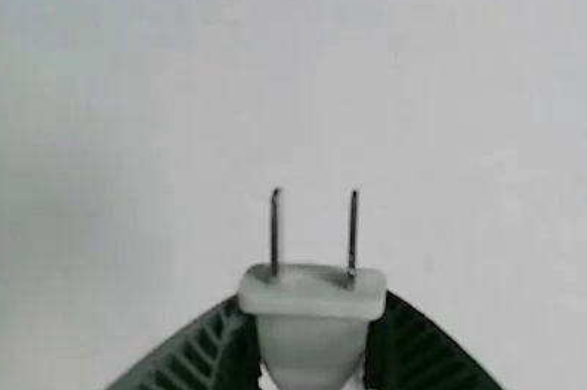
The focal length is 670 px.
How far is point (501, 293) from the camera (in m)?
0.274
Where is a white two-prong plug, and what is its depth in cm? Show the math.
Pixel: (314, 310)
Endpoints: (238, 303), (364, 341)
Span in pixels = sqrt((364 - 238)**2 + (341 - 303)**2) = 132 px
Real span ~ 2.3 cm
Depth = focal length * real span / span in pixels = 670 * 2.3 / 132 = 11.7 cm
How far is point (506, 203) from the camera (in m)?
0.284
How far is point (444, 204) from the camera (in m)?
0.285
